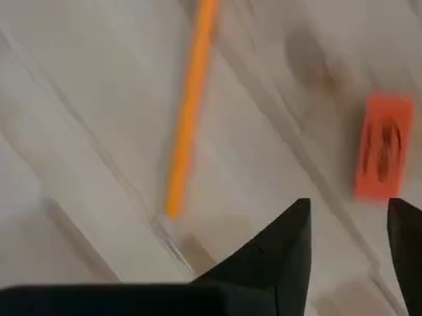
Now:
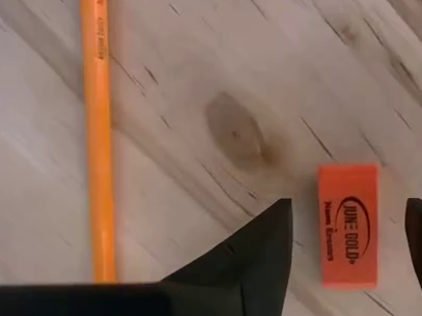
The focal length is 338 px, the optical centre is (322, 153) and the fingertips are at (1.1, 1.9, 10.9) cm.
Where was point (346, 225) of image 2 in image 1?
[382, 146]
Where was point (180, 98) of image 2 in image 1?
[269, 28]
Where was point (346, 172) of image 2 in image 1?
[389, 104]
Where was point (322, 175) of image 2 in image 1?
[370, 104]
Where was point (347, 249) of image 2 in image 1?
[379, 166]
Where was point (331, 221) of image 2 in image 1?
[370, 142]
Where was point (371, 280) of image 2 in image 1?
[393, 195]
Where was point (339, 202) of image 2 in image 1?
[379, 127]
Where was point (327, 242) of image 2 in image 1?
[363, 160]
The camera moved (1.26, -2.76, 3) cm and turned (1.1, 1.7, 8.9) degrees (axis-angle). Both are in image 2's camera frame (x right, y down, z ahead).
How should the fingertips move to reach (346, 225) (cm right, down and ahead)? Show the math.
In image 1: (382, 146)
Lens distortion: small
Corrected for the turn = (382, 146) rotated by (-1.1, -1.7, -8.9) degrees = (370, 144)
Disparity in y = 144 − 225 = -81 px
Pixels from centre = 144 − 153 = -9 px
Depth = (focal length × move down − pixels from centre × move ahead) ÷ disparity = (338 × (-2.76) − (-9) × 3) ÷ (-81) = (-932.88 − (-27)) ÷ (-81) = -905.88 ÷ (-81) = 11.2 cm
Right of the camera = (x − centre x) × depth ÷ focal length = (346 − 322) × 11.2 ÷ 338 = 0.8 cm
Down from the camera = (y − centre y) × depth ÷ focal length = (225 − 153) × 11.2 ÷ 338 = 2.4 cm
Offset = (right, down, depth) − fingertips = (0.8, 2.4, 11.2) − (1.1, 1.9, 10.9) = (-0.3, 0.5, 0.3) cm
Between the fingers? yes
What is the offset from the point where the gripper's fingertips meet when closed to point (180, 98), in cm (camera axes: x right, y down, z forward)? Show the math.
In image 1: (269, 28)
Lens distortion: small
Corrected for the turn = (269, 28) rotated by (-1.1, -1.7, -8.9) degrees = (241, 45)
Disparity in x = 241 − 180 = 61 px
Pixels from centre = 241 − 322 = -81 px
Depth = (focal length × move right − pixels from centre × move ahead) ÷ disparity = (338 × 1.26 − (-81) × 3) ÷ 61 = (425.88 − (-243)) ÷ 61 = 668.88 ÷ 61 = 11.0 cm
Right of the camera = (x − centre x) × depth ÷ focal length = (180 − 322) × 11.0 ÷ 338 = -4.6 cm
Down from the camera = (y − centre y) × depth ÷ focal length = (98 − 153) × 11.0 ÷ 338 = -1.8 cm
Offset = (right, down, depth) − fingertips = (-4.6, -1.8, 11.0) − (1.1, 1.9, 10.9) = (-5.7, -3.7, 0.1) cm
Between the fingers? no
